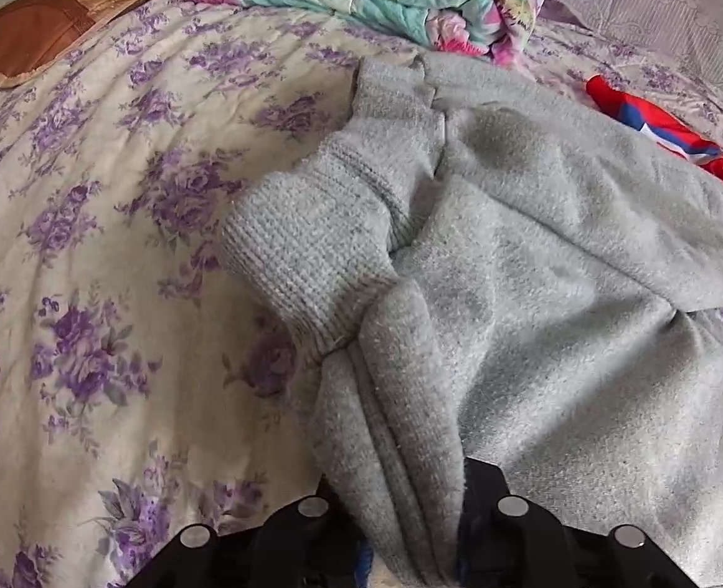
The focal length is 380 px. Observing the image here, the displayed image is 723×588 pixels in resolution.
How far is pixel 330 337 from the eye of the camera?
0.306ft

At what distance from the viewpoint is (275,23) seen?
1.011ft

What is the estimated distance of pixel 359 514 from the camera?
0.244 feet

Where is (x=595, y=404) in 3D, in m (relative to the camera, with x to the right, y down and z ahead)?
(0.093, 0.043, 0.128)

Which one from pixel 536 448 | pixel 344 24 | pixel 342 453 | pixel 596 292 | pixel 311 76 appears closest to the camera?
pixel 342 453

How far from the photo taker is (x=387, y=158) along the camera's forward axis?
132mm

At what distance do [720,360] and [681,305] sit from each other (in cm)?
5.2

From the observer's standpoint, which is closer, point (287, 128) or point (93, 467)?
point (93, 467)

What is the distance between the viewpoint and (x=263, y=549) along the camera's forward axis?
61mm

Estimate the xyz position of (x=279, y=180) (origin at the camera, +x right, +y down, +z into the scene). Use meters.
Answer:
(-0.023, -0.032, 0.102)

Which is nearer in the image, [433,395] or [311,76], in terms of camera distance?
[433,395]

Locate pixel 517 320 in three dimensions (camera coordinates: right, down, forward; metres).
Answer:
(0.059, 0.009, 0.136)

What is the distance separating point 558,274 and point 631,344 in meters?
0.054

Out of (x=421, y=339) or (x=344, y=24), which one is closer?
(x=421, y=339)

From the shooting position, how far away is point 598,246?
15.3 cm

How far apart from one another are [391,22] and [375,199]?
32.9 cm

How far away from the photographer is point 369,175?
12.2 cm

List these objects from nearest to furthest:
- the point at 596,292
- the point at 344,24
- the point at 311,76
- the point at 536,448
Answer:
the point at 536,448 → the point at 596,292 → the point at 311,76 → the point at 344,24

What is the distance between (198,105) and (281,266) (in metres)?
0.191

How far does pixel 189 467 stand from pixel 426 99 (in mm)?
195

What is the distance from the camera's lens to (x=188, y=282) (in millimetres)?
145

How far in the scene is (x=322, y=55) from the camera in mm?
276

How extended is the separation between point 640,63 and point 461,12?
445 millimetres
